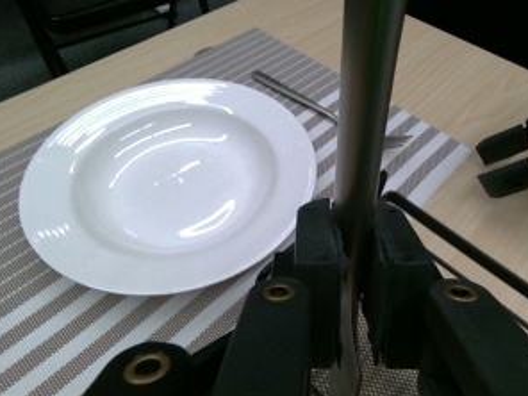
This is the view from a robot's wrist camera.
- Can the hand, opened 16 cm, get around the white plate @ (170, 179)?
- no
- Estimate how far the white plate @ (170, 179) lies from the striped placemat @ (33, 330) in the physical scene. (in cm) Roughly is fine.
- Looks like 14 cm.
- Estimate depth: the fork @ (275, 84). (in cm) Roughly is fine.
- About 41 cm from the camera.
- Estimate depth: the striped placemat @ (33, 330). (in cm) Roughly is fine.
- Around 24 cm.
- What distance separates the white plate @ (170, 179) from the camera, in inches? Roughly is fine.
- Roughly 12 in from the viewpoint.
